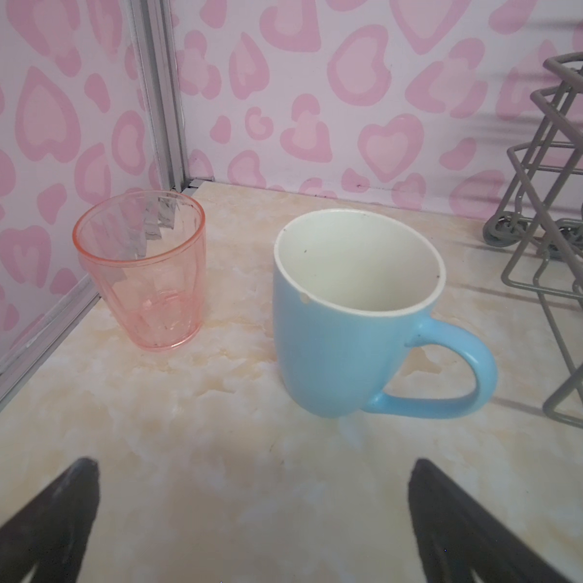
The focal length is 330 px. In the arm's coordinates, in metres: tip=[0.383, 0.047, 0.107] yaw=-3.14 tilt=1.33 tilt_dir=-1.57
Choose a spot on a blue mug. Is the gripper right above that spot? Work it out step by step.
Blue mug: pixel (346, 353)
Spot straight below the gripper: (244, 570)
Error right in the picture ≈ 0.047 m
Error up in the picture ≈ 0.060 m
Picture right, in the arm's axes = (cos(yaw), sin(yaw)) = (cos(-3.14), sin(-3.14)) = (-1.000, -0.002)
Picture up, in the arm's axes = (-sin(yaw), cos(yaw)) = (0.002, -1.000)
Move = error right · picture right + error up · picture up = 0.047 · (-1.000, -0.002) + 0.060 · (0.002, -1.000) = (-0.047, -0.060) m
Goal = tip + move = (0.383, 0.047) + (-0.047, -0.060) = (0.336, -0.013) m
Length of the move = √((-0.047)² + (-0.060)²) = 0.076 m
Lined up (within 0.02 m)? 0.076 ≥ 0.02, so no
